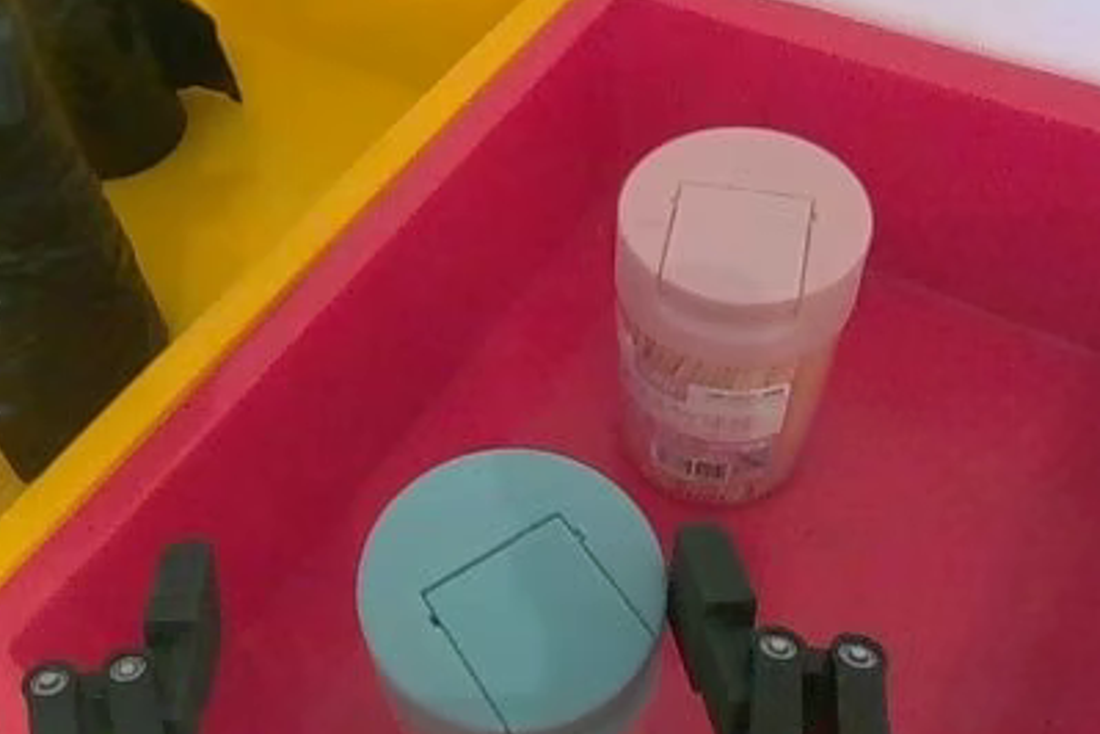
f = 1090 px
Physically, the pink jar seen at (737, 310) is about 3.4 in in length.
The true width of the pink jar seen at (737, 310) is 1.8 in.
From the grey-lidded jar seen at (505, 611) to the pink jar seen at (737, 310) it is 3.0 in.
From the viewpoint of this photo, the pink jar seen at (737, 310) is 8.1 in away.
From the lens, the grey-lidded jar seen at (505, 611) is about 6.7 in away.
